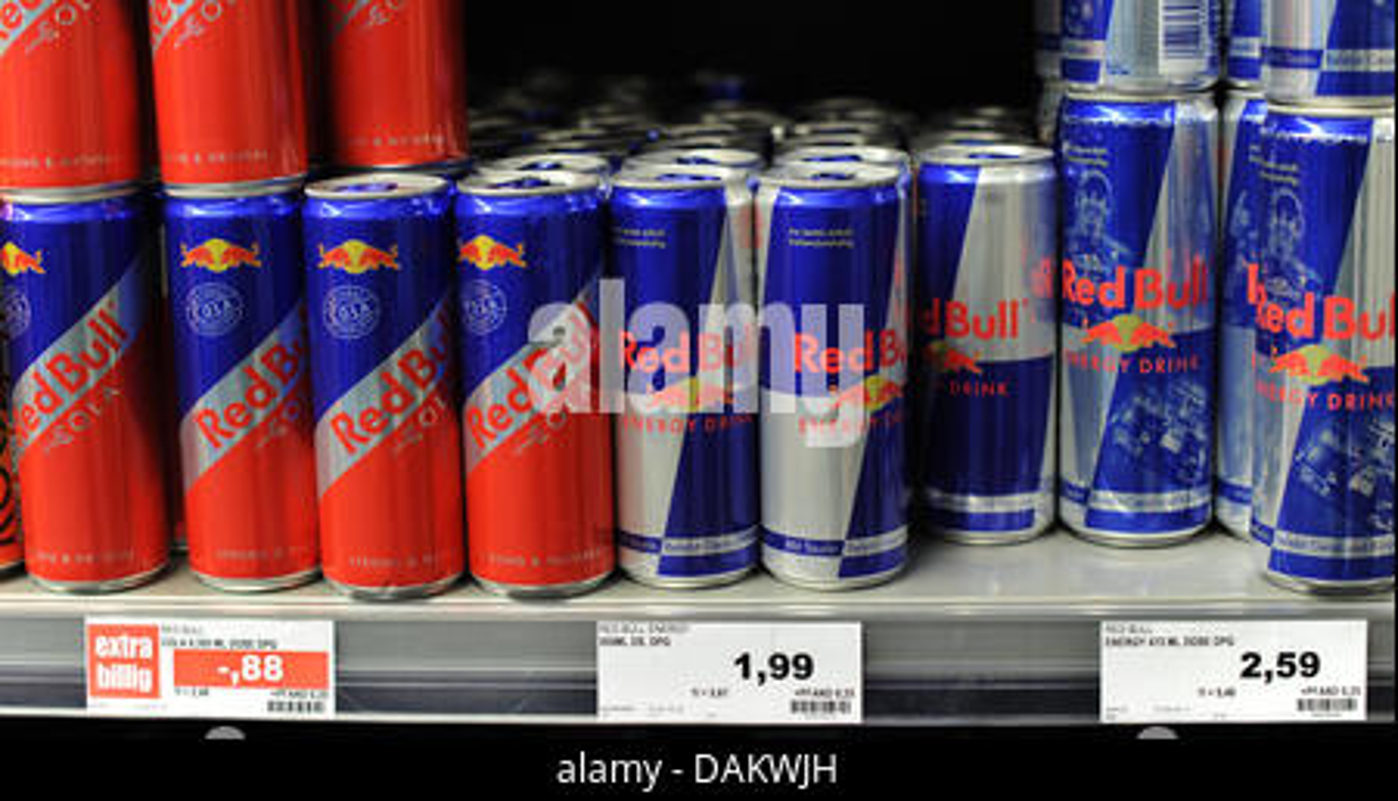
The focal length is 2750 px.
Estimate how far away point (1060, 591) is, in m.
1.045
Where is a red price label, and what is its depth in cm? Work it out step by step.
Position in the image: (250, 669)
Edge pixels: (172, 669), (327, 672)
Size in the image = sqrt((327 - 172)^2 + (672 - 669)^2) = 155 px
Real size ≈ 5.9 cm
Distance from the camera = focal length * real size / size in the image = 2750 * 5.9 / 155 = 104.7 cm
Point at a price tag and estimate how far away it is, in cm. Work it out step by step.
Position in the image: (728, 672)
Edge pixels: (598, 672), (862, 675)
Size in the image = sqrt((862 - 598)^2 + (675 - 672)^2) = 264 px
Real size ≈ 9.9 cm
Distance from the camera = focal length * real size / size in the image = 2750 * 9.9 / 264 = 103.1 cm
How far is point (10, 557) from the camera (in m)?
1.084
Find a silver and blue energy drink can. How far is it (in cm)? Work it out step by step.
Position in the image: (1138, 318)
Edge pixels: (1135, 544), (1141, 100)
Size in the image = sqrt((1141 - 1135)^2 + (544 - 100)^2) = 444 px
Real size ≈ 17.4 cm
Distance from the camera = focal length * real size / size in the image = 2750 * 17.4 / 444 = 107.8 cm
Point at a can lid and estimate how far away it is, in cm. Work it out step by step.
Position in the image: (377, 187)
Edge pixels: (306, 190), (445, 184)
Size in the image = sqrt((445 - 306)^2 + (190 - 184)^2) = 139 px
Real size ≈ 5.2 cm
Distance from the camera = focal length * real size / size in the image = 2750 * 5.2 / 139 = 102.9 cm
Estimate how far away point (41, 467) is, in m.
1.054
